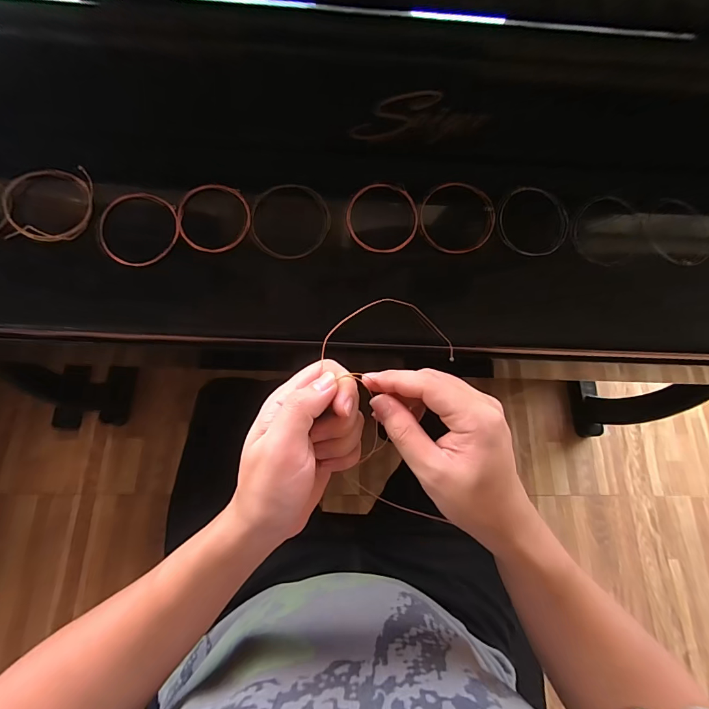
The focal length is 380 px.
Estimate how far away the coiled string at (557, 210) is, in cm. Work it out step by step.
Opposite edges: (497, 221), (568, 221)
Real size ~ 7.3 cm
Size in pixels = 568 - 497 = 71 px
Depth = focal length * real size / size in pixels = 380 * 7.3 / 71 = 39.1 cm
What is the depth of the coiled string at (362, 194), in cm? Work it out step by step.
Opposite edges: (345, 218), (418, 218)
Real size ~ 7.3 cm
Size in pixels = 418 - 345 = 73 px
Depth = focal length * real size / size in pixels = 380 * 7.3 / 73 = 38.0 cm
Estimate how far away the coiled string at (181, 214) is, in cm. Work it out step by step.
Opposite edges: (176, 217), (251, 217)
Real size ~ 7.3 cm
Size in pixels = 251 - 176 = 75 px
Depth = focal length * real size / size in pixels = 380 * 7.3 / 75 = 37.0 cm
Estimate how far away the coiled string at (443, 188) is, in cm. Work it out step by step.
Opposite edges: (419, 218), (495, 218)
Real size ~ 7.7 cm
Size in pixels = 495 - 419 = 76 px
Depth = focal length * real size / size in pixels = 380 * 7.7 / 76 = 38.5 cm
